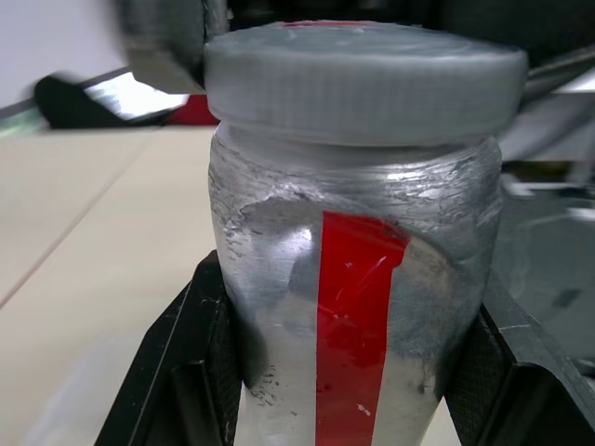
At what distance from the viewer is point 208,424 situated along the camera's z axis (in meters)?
0.064

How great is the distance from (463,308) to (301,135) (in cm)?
3.9

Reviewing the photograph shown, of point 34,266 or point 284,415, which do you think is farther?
point 34,266

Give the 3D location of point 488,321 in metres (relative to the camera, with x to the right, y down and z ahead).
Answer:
(0.033, 0.017, 0.063)

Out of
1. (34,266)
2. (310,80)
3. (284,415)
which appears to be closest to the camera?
(310,80)

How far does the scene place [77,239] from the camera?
1.062 feet

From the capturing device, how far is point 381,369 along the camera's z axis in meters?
0.063

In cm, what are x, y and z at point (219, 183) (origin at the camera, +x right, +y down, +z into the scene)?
(-1.3, -0.7, 6.1)

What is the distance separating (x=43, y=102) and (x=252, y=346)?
94.1cm

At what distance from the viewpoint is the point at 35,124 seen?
81.6 cm

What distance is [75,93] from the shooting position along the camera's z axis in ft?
2.469

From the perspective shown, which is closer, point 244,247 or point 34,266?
point 244,247

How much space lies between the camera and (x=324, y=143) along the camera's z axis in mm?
52

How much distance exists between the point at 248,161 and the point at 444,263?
0.034m

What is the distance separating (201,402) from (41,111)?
0.951 metres

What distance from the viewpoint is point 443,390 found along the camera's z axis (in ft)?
0.241

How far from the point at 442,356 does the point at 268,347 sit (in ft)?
0.102

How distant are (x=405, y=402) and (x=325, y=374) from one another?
1.7cm

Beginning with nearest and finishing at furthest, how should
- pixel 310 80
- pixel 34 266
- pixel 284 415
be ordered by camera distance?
pixel 310 80 → pixel 284 415 → pixel 34 266

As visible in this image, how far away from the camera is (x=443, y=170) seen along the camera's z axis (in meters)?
0.054

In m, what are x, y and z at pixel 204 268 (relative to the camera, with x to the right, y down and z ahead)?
(-0.019, 0.009, 0.074)

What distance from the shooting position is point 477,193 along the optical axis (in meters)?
0.056
